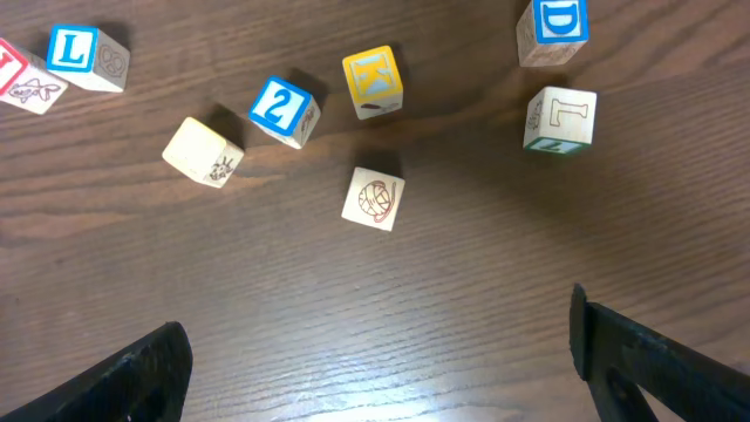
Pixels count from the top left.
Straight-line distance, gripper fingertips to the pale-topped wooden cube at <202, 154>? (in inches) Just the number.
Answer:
7.0
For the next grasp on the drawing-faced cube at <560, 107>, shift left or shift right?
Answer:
right
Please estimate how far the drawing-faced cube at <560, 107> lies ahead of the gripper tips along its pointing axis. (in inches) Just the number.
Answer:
6.0
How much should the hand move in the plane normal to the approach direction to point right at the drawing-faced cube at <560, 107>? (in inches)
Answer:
right by 4.3, then up by 1.3
